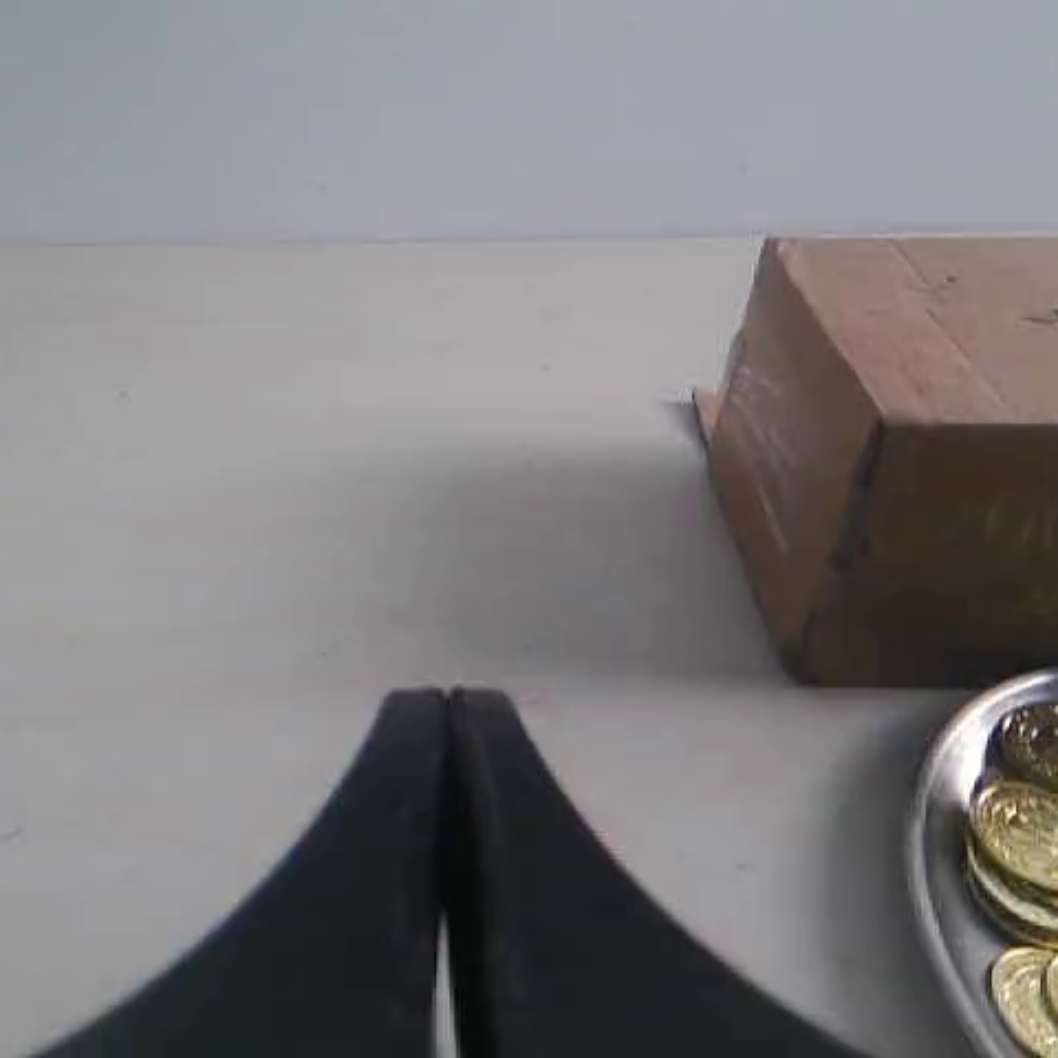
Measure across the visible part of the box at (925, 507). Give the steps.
Physical size ~ 16.4 cm
Endpoints: (925, 239), (925, 684)
Size in pixels = 684 - 239 = 445 px
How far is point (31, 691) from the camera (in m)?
0.364
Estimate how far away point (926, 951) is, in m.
0.291
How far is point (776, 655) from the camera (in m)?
0.380
